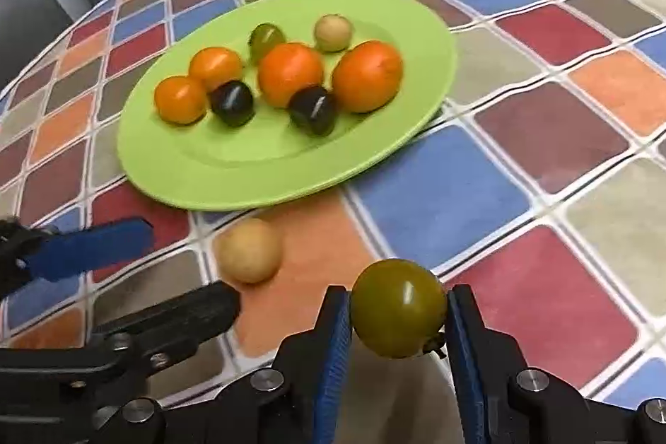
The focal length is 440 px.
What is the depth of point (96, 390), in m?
0.078
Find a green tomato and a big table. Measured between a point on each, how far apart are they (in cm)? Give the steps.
Green tomato: at (399, 307), depth ≈ 11.0 cm
Big table: at (640, 132), depth ≈ 21.7 cm
Gap in the image plane ≈ 14.7 cm
Depth gap = 21.7 - 11.0 = 10.7 cm
Distance = √(gap in the image plane² + depth gap²) = √(14.7² + 10.7²) = 18.2 cm
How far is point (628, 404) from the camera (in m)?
0.130
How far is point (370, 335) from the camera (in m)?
0.112
